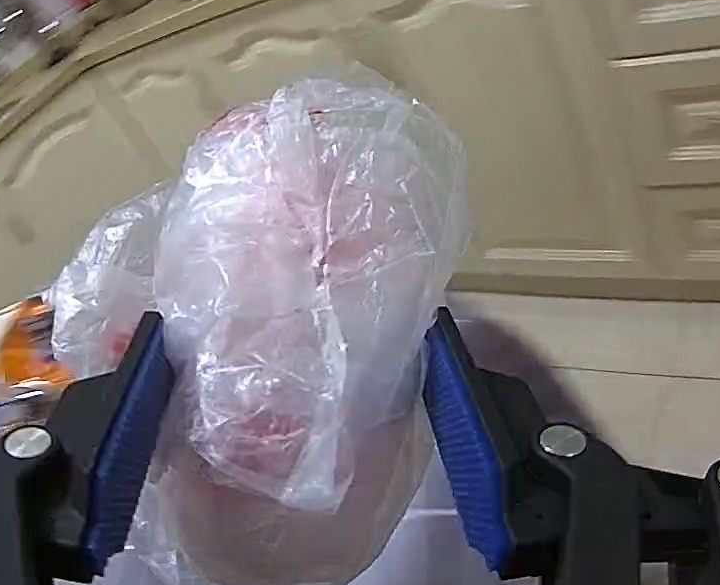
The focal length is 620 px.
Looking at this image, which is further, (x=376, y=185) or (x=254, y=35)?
(x=254, y=35)

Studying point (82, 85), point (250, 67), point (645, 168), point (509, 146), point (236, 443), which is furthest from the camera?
point (82, 85)

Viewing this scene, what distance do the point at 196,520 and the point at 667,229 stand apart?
3.298 ft

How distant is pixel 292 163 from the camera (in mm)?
117

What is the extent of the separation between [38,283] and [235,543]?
1.469 m

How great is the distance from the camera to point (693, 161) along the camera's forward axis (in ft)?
2.672

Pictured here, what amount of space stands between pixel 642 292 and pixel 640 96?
1.425 feet

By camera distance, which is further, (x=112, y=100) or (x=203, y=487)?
(x=112, y=100)

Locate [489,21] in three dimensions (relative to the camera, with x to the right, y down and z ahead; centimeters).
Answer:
(19.2, -37.5, 80.3)

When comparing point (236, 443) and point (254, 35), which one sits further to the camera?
point (254, 35)

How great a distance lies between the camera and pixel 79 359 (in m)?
0.133

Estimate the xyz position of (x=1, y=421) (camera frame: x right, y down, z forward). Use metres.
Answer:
(-0.296, 0.123, 0.454)

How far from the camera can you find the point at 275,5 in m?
0.960

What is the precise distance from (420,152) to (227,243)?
0.044 meters

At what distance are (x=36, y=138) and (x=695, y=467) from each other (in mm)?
1535

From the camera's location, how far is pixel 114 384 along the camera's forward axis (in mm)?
92

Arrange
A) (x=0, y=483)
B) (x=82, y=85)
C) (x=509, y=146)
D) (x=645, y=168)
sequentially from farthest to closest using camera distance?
(x=82, y=85) → (x=509, y=146) → (x=645, y=168) → (x=0, y=483)

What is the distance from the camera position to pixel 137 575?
0.948 feet

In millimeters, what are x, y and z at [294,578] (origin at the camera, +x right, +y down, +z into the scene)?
(-10, 52, 103)

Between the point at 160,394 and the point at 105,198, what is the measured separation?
152.9 centimetres

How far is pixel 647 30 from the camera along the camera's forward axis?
2.275ft

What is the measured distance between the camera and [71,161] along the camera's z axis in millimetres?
1392

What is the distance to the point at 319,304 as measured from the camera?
0.345 feet
